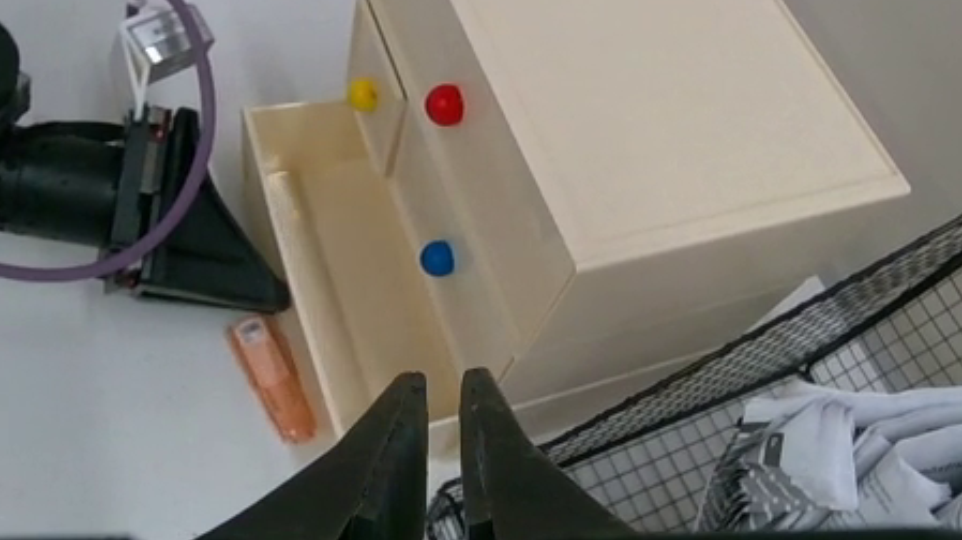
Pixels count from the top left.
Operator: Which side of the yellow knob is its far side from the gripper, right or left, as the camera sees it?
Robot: left
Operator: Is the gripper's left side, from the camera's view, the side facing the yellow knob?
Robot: yes
